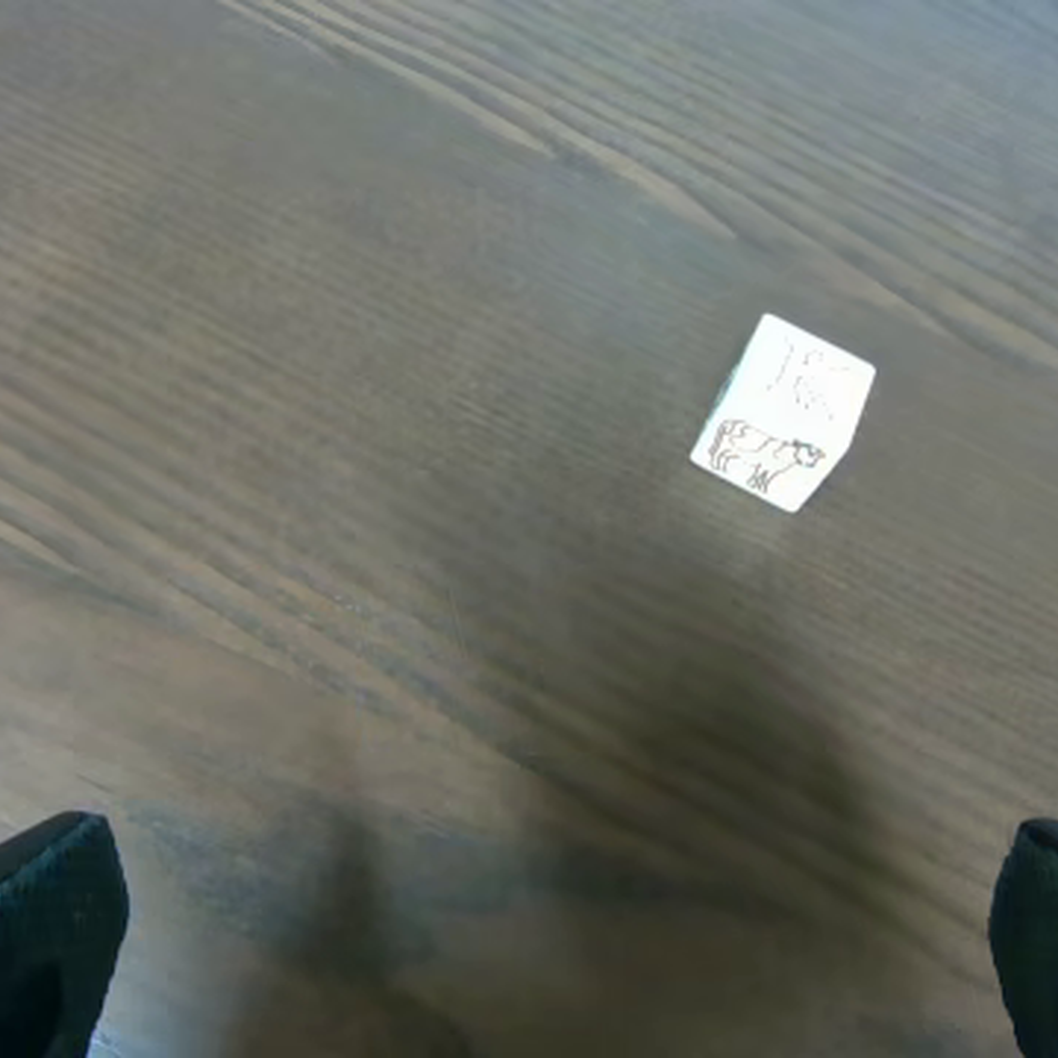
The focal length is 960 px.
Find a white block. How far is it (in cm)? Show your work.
Position in the image: (783, 424)
Opposite edges: (750, 488), (824, 341)
Apparent span = sqrt((824 - 750)**2 + (488 - 341)**2) = 165 px
Actual span ~ 3.9 cm
Depth = focal length * actual span / apparent span = 960 * 3.9 / 165 = 22.7 cm
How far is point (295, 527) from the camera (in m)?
0.208
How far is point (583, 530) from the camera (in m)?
0.224
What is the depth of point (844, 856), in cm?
19.8
